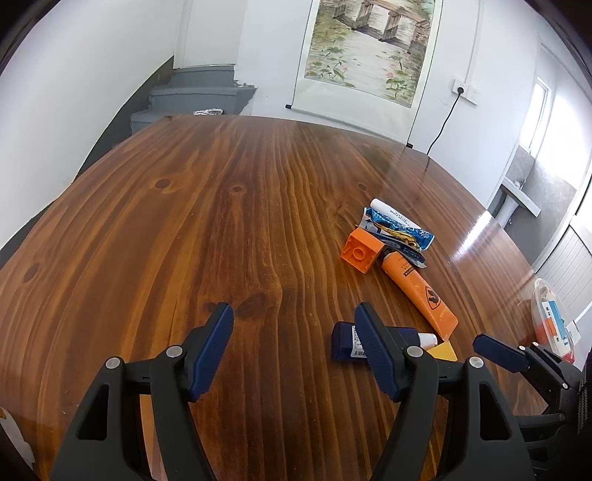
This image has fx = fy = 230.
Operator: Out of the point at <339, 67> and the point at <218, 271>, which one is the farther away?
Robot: That's the point at <339, 67>.
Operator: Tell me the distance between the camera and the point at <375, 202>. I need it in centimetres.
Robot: Depth: 29.5cm.
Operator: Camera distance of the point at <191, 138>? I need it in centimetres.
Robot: About 42.1cm from the camera.
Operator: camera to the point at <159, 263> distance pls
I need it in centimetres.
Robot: Close to 18.3cm.
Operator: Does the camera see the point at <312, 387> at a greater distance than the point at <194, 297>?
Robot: no
